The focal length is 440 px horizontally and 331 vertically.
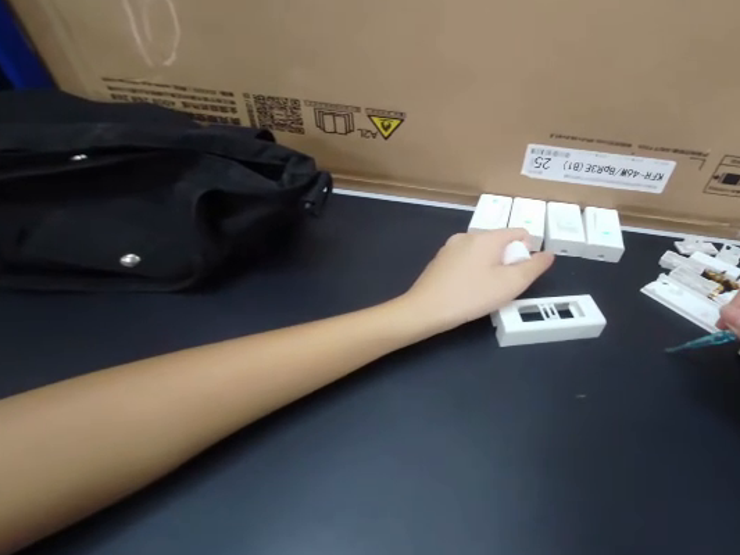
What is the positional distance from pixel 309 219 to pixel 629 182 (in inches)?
12.25

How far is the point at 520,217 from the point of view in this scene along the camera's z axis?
40.0cm

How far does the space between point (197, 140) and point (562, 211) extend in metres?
0.319

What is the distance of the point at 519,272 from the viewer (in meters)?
0.305

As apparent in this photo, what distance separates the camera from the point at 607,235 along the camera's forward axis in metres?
0.374

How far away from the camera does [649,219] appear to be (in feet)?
1.286

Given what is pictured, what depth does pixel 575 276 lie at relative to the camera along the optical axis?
1.203 ft

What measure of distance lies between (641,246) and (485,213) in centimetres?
16.1

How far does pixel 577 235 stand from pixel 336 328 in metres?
0.240

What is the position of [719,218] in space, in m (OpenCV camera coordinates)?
(0.347, -0.069, 0.370)

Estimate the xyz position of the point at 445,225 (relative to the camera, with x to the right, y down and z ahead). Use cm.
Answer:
(8.8, -8.0, 52.1)

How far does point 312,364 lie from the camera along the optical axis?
0.278 m

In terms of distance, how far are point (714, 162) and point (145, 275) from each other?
1.590 feet

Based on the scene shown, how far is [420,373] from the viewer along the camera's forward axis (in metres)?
0.310

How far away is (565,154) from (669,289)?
0.611 feet

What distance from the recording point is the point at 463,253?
1.047 feet

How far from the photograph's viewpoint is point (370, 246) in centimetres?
48.1

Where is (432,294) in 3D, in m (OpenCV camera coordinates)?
(0.042, 0.015, 0.302)
